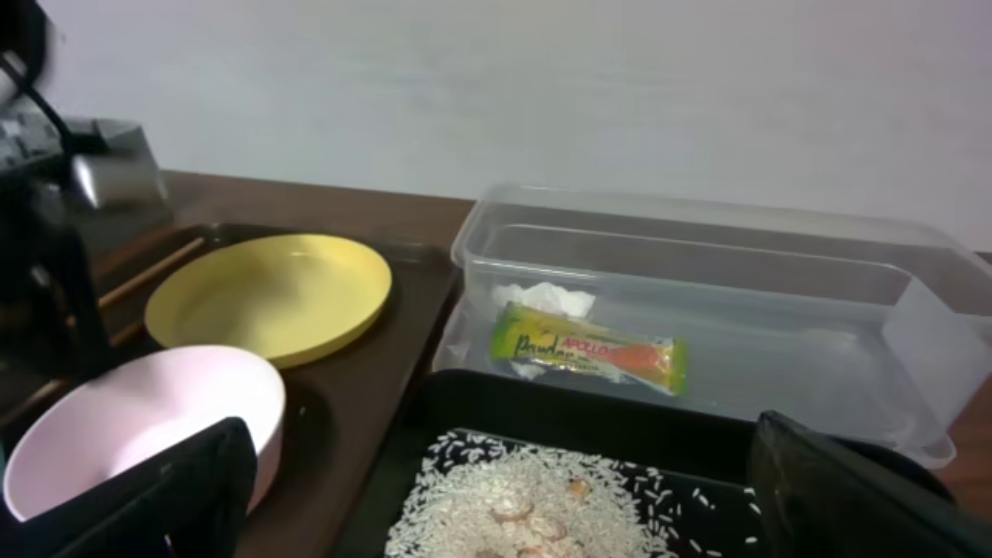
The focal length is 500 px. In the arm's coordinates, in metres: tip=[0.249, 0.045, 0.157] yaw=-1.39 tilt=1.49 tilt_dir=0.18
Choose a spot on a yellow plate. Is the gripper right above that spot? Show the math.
Yellow plate: pixel (281, 295)
Going straight down, the gripper lands: below the image
Offset right in the image ≈ -0.180 m
Offset up in the image ≈ 0.297 m
Image right, in the arm's axes = (cos(yaw), sin(yaw)) = (cos(-1.39), sin(-1.39)) = (0.180, -0.984)
Image up, in the arm's axes = (-sin(yaw), cos(yaw)) = (0.984, 0.180)
Move = offset right × image right + offset up × image up = -0.180 × (0.180, -0.984) + 0.297 × (0.984, 0.180) = (0.260, 0.231) m
Target = tip + move = (0.249, 0.045) + (0.260, 0.231) = (0.509, 0.276) m
Distance to move = √(0.260² + 0.231²) = 0.348 m
Lined up (within 0.02 m)? 0.348 ≥ 0.02, so no
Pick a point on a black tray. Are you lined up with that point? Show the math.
Black tray: pixel (693, 444)
Going straight down, the gripper lands: below the image
Offset right in the image ≈ 0.110 m
Offset up in the image ≈ 0.131 m
Image right, in the arm's axes = (cos(yaw), sin(yaw)) = (cos(-1.39), sin(-1.39)) = (0.180, -0.984)
Image up, in the arm's axes = (-sin(yaw), cos(yaw)) = (0.984, 0.180)
Move = offset right × image right + offset up × image up = 0.110 × (0.180, -0.984) + 0.131 × (0.984, 0.180) = (0.149, -0.085) m
Target = tip + move = (0.249, 0.045) + (0.149, -0.085) = (0.398, -0.040) m
Distance to move = √(0.149² + (-0.085)²) = 0.172 m
Lined up (within 0.02 m)? 0.172 ≥ 0.02, so no
